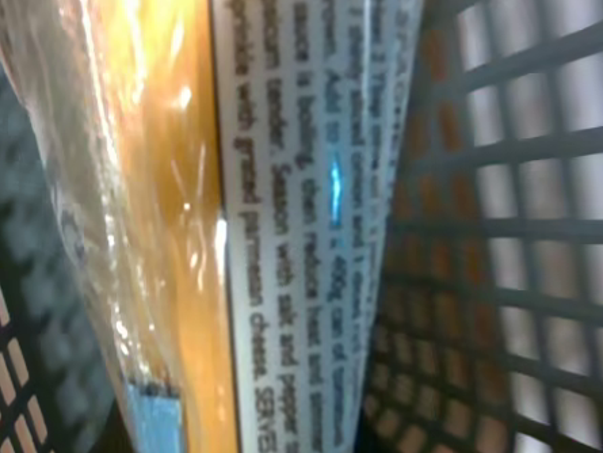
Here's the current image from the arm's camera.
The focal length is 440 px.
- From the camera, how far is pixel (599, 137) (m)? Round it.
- It's roughly 0.18 m from the lens.
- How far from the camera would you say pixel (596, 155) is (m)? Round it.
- Pixel (596, 155) sits about 0.18 m away.
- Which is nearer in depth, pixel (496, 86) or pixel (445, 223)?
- Pretty sure it's pixel (496, 86).
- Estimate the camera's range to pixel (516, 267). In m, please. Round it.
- About 0.22 m from the camera.
